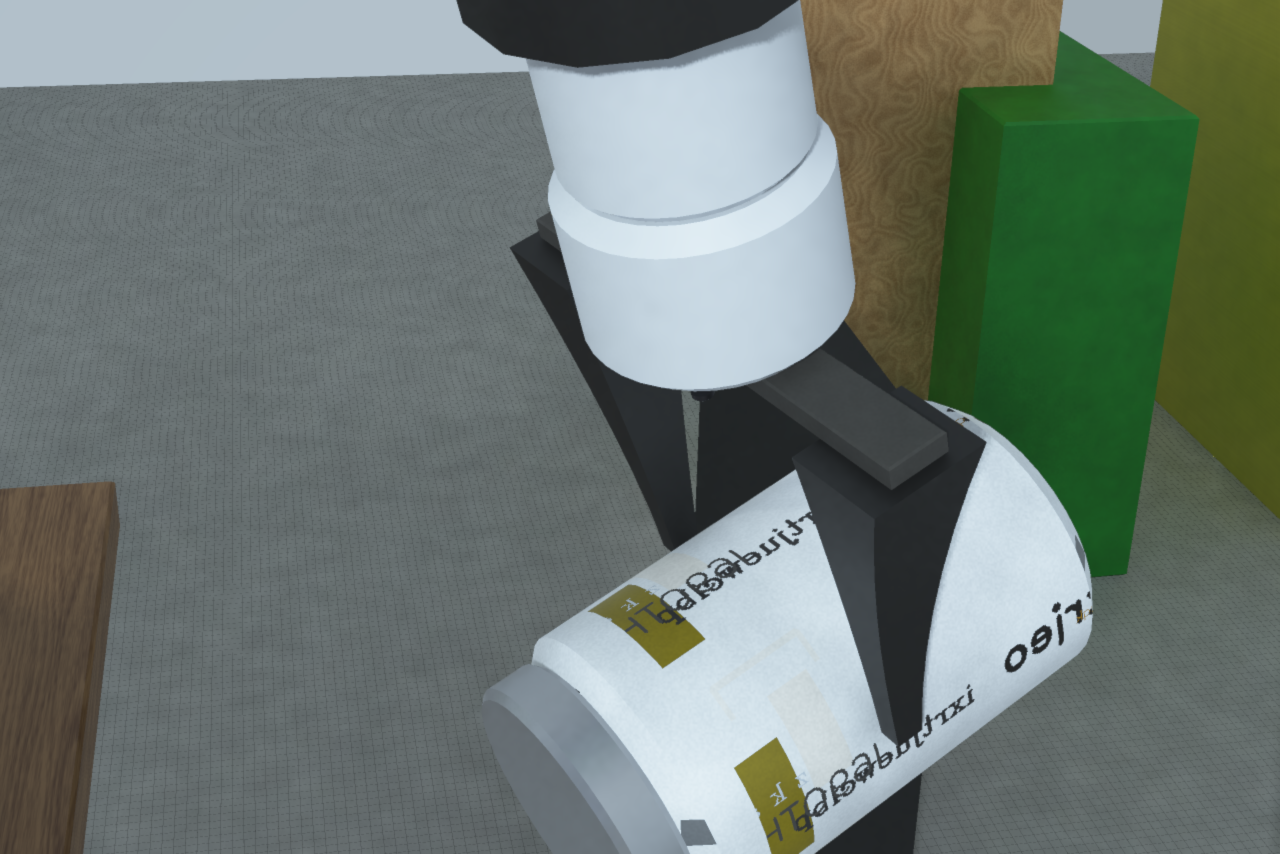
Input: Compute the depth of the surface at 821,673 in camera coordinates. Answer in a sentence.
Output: The surface at 821,673 is at a depth of 43.5 centimeters.
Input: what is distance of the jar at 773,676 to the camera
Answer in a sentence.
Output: The distance between the camera and the jar at 773,676 comes out to 43.2 centimeters.
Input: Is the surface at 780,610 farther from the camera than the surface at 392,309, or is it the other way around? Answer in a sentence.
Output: Of the surface at 780,610 and the surface at 392,309, the one sitting further away is the surface at 392,309.
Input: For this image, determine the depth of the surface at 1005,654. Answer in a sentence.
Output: The distance between the camera and the surface at 1005,654 comes out to 45.7 centimeters.
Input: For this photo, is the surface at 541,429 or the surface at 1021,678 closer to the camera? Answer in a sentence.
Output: Looking at the surface at 541,429 and the surface at 1021,678, the camera sits closer to the surface at 1021,678.
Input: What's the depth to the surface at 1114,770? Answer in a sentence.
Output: Looking through the camera, the surface at 1114,770 is about 231.3 centimeters away.
